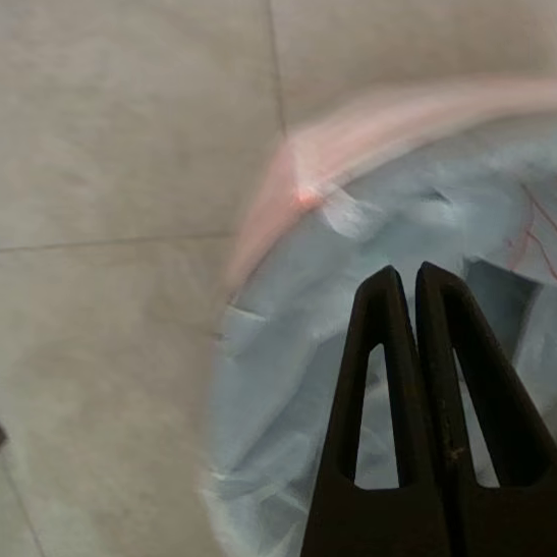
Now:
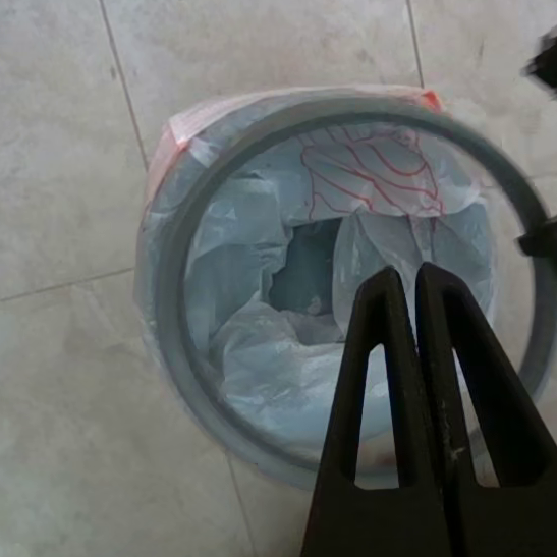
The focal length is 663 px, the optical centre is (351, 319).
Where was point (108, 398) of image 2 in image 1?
[191, 381]
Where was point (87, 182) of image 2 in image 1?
[192, 106]
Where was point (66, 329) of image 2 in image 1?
[149, 293]
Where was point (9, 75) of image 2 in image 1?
out of view
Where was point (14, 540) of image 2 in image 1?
[74, 503]
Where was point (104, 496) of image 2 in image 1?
[176, 482]
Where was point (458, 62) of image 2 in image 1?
out of view
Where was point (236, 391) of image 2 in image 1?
out of view
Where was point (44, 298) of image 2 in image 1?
[124, 251]
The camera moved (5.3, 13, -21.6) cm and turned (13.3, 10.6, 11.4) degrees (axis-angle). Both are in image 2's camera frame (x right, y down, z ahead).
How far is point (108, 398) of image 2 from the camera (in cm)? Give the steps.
Match in image 1: (191, 381)
Lens distortion: small
Without the rotation = (191, 381) rotated by (-13.3, -10.6, -11.4) degrees = (74, 600)
Disparity in y = 600 - 398 = 202 px
Pixels from centre = 600 - 319 = 281 px
Depth = (focal length × move down - pixels from centre × move ahead) / disparity = (663 × 13 - 281 × (-21.6)) / 202 = (8619 - (-6069.6)) / 202 = 14688.6 / 202 = 72.7 cm
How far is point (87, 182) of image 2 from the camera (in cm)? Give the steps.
Match in image 1: (192, 106)
Lens distortion: small
Without the rotation = (192, 106) rotated by (-13.3, -10.6, -11.4) degrees = (39, 306)
Disparity in y = 306 - 182 = 124 px
Pixels from centre = 306 - 319 = -13 px
Depth = (focal length × move down - pixels from centre × move ahead) / disparity = (663 × 13 - (-13) × (-21.6)) / 124 = (8619 - 280.8) / 124 = 8338.2 / 124 = 67.2 cm
